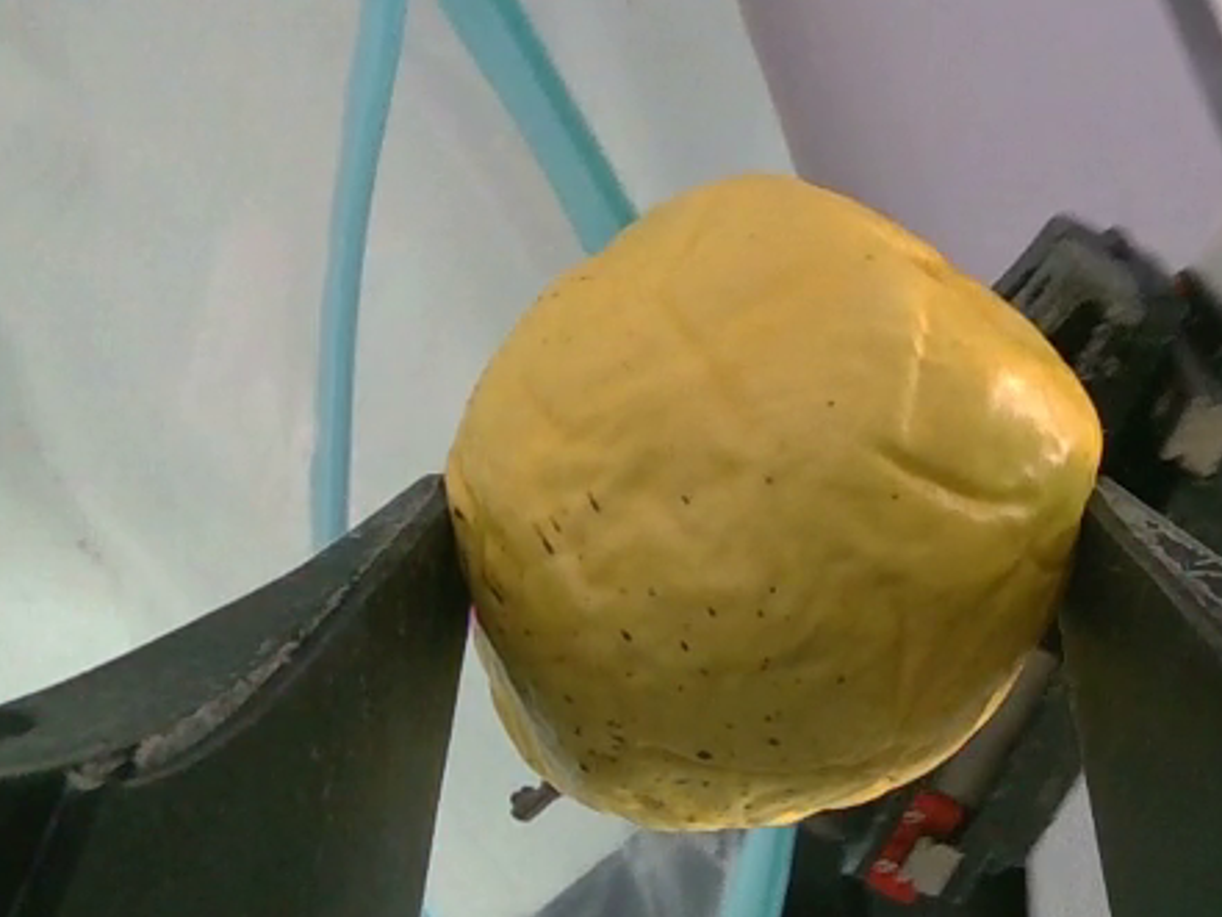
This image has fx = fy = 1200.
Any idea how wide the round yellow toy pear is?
2.5 in
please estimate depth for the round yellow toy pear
4.4 in
